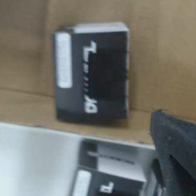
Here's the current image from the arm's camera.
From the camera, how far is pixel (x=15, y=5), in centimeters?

Its depth is about 29.2 cm.

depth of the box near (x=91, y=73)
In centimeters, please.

The camera is 25.0 cm from the box near (x=91, y=73).

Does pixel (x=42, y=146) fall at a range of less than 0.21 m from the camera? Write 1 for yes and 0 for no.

0

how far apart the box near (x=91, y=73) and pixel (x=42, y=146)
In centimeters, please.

Roughly 9.7 cm in a straight line.

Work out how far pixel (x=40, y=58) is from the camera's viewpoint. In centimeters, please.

That's 30.1 cm.

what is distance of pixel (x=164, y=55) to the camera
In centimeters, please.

Close to 30.1 cm.

